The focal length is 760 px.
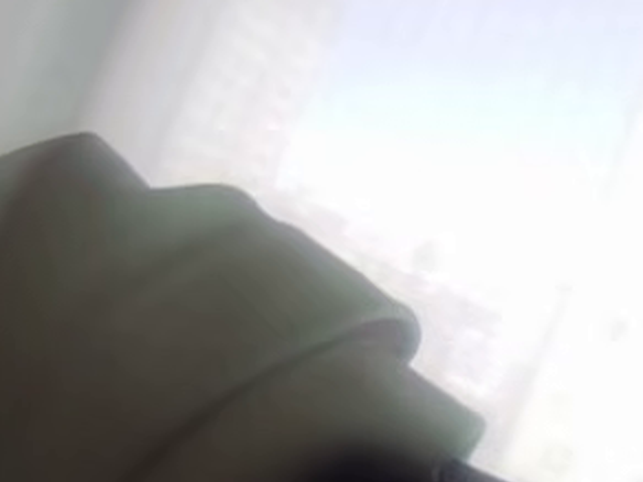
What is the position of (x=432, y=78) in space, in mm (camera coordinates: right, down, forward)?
(126, -191, 862)

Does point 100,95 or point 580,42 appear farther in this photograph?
point 100,95

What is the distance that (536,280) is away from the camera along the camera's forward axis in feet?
2.620

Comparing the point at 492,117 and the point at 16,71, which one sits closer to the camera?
the point at 492,117

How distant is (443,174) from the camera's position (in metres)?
0.847

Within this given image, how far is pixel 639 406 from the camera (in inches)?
29.31

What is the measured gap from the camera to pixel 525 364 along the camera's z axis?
31.25 inches

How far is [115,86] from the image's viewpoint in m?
1.038

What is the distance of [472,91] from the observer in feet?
2.766

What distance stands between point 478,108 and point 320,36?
225mm

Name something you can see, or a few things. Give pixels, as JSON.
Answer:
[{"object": "shirt", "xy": [126, 351]}]

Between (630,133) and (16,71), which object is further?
(16,71)

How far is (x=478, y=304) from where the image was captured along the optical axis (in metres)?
0.819

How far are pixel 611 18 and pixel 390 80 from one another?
10.53 inches

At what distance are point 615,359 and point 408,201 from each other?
0.958ft

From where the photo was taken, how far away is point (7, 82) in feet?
3.710

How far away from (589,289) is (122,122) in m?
0.656

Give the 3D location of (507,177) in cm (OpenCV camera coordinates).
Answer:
(20.5, -7.2, 82.0)
